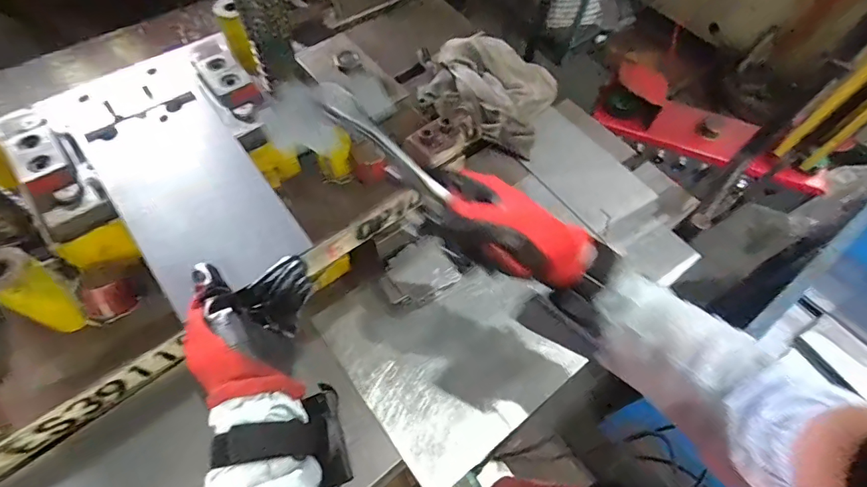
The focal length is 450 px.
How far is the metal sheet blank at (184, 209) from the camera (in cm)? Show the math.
Edge pixels: (150, 110), (249, 283)
Actual span ≈ 18.4 cm
Apparent span = sqrt((249 - 150)^2 + (283 - 110)^2) = 199 px
Depth = focal length * actual span / apparent span = 450 * 18.4 / 199 = 41.6 cm
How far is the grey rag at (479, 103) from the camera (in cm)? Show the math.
Edge pixels: (417, 50), (548, 107)
Actual span ≈ 23.9 cm
Apparent span = sqrt((548 - 417)^2 + (107 - 50)^2) = 143 px
Depth = focal length * actual span / apparent span = 450 * 23.9 / 143 = 75.2 cm
